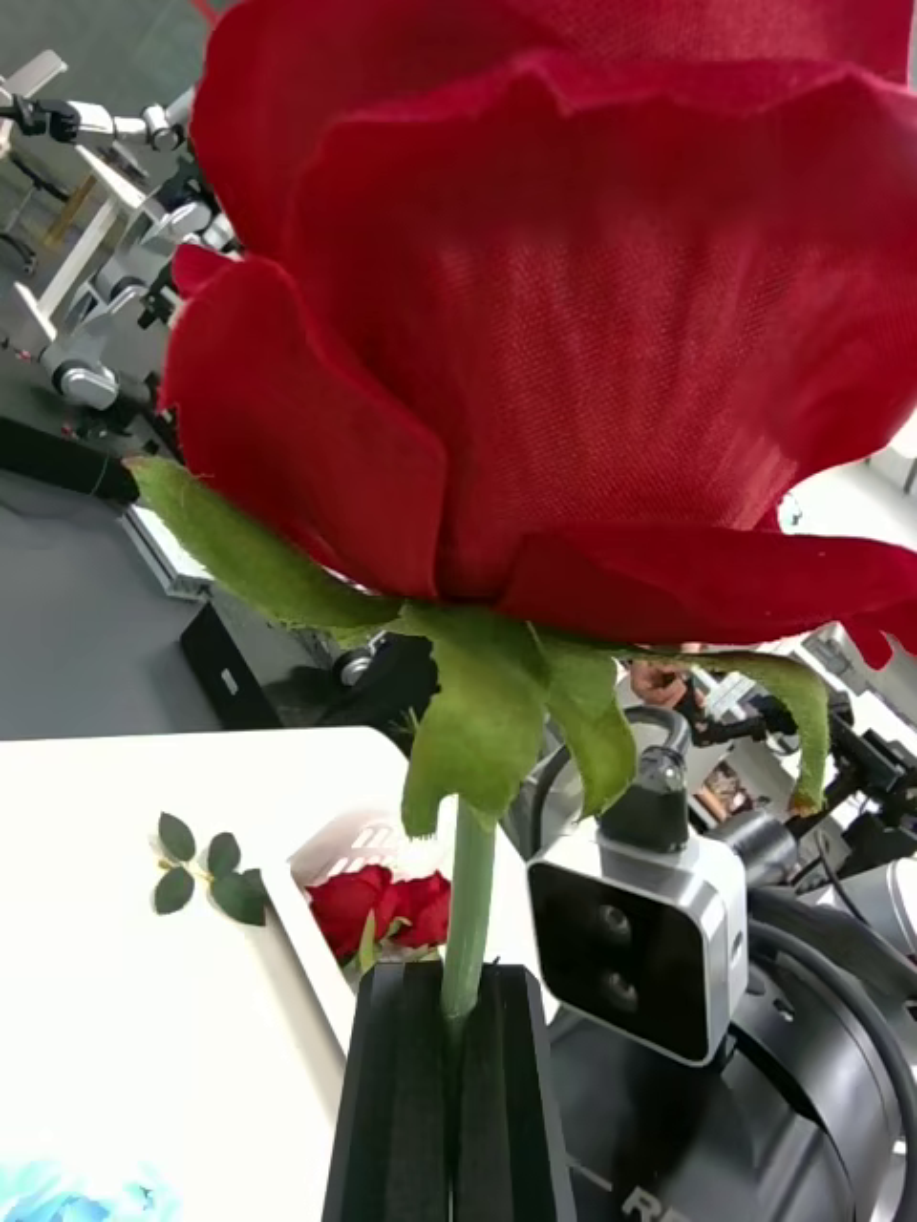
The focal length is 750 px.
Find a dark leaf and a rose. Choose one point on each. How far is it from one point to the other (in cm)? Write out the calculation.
Dark leaf: pixel (176, 888), depth ~ 58.5 cm
Rose: pixel (342, 909), depth ~ 62.0 cm
Gap across the image ~ 12.9 cm
Depth gap = 62.0 - 58.5 = 3.5 cm
Distance = sqrt(gap across the image**2 + depth gap**2) = sqrt(12.9**2 + 3.5**2) = 13.4 cm
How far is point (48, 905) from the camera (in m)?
0.501
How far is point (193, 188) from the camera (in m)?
2.442
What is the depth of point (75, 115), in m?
2.335
